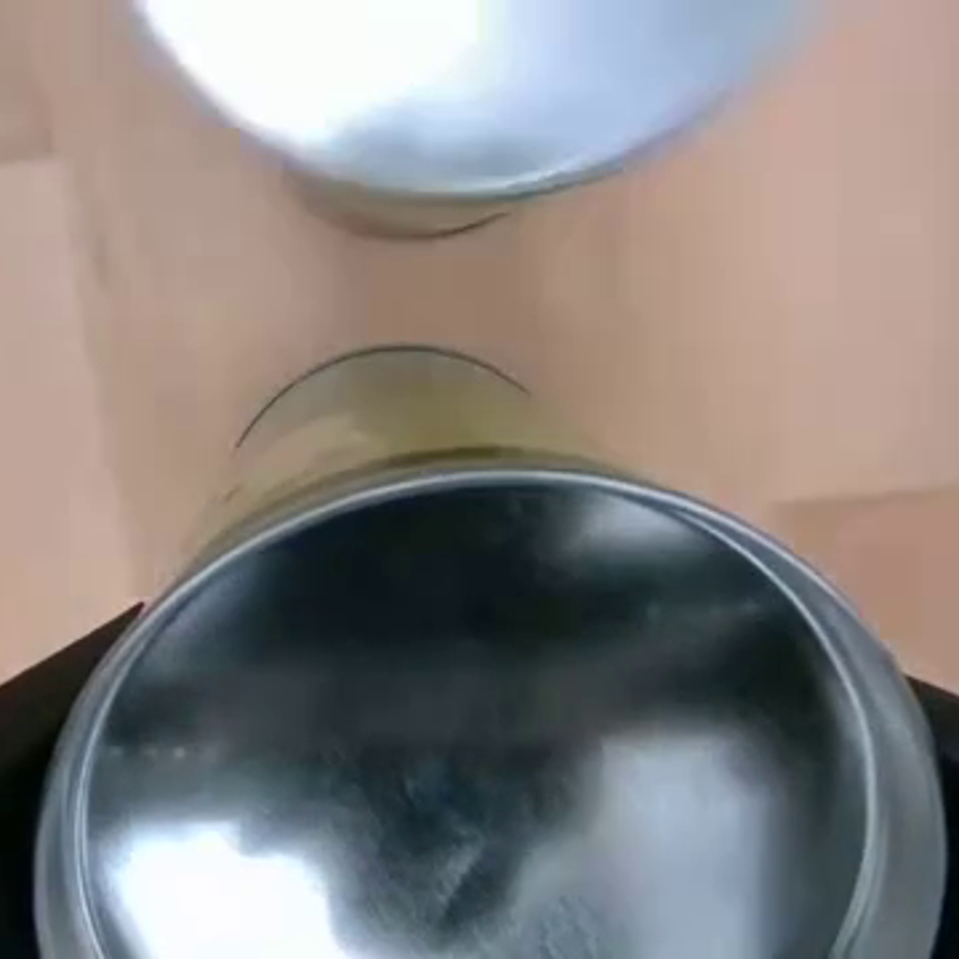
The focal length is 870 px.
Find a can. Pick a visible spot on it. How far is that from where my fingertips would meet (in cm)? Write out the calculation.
Where the fingertips would meet: pixel (447, 631), depth ≈ 10.9 cm
Can: pixel (494, 717), depth ≈ 6.8 cm
Ahead = object depth − fingertip depth = 6.8 − 10.9 = -4.1 cm
Right of the fingertips ≈ 0.0 cm
Down from the fingertips ≈ 0.0 cm
Total distance = √(ahead² + right² + down²) = √((-4.1)² + 0.0² + 0.0²) = 4.1 cm
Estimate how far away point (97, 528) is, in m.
0.186
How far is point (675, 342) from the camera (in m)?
0.175
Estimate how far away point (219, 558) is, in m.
0.065
